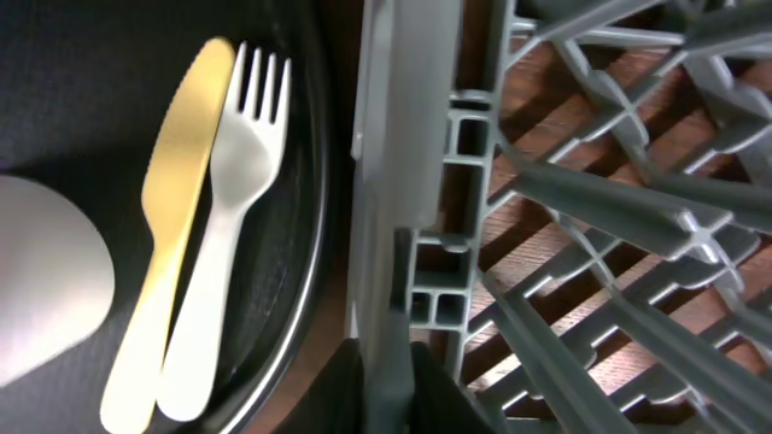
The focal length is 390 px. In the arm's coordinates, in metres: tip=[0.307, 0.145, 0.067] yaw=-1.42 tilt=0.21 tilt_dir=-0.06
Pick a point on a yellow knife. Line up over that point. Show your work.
Yellow knife: at (188, 128)
Going straight down, the gripper lands at: (375, 262)
Error right in the image ~ -0.070 m
Error up in the image ~ 0.055 m
Image right, in the arm's axes = (cos(yaw), sin(yaw)) = (cos(-1.42), sin(-1.42)) = (0.150, -0.989)
Image up, in the arm's axes = (-sin(yaw), cos(yaw)) = (0.989, 0.150)
Move = error right * image right + error up * image up = -0.070 * (0.150, -0.989) + 0.055 * (0.989, 0.150) = (0.044, 0.077) m
New position = tip + move = (0.307, 0.145) + (0.044, 0.077) = (0.351, 0.222) m
Length of the move = sqrt(0.044**2 + 0.077**2) = 0.089 m
Lined up before moving (within 0.02 m)? 0.089 >= 0.02, so no
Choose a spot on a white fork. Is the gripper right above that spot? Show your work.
White fork: at (247, 151)
Going straight down, the gripper lands at: (375, 262)
Error right in the image ~ -0.048 m
Error up in the image ~ 0.047 m
Image right, in the arm's axes = (cos(yaw), sin(yaw)) = (cos(-1.42), sin(-1.42)) = (0.150, -0.989)
Image up, in the arm's axes = (-sin(yaw), cos(yaw)) = (0.989, 0.150)
Move = error right * image right + error up * image up = -0.048 * (0.150, -0.989) + 0.047 * (0.989, 0.150) = (0.039, 0.055) m
New position = tip + move = (0.307, 0.145) + (0.039, 0.055) = (0.346, 0.200) m
Length of the move = sqrt(0.039**2 + 0.055**2) = 0.067 m
Lined up (within 0.02 m)? 0.067 >= 0.02, so no
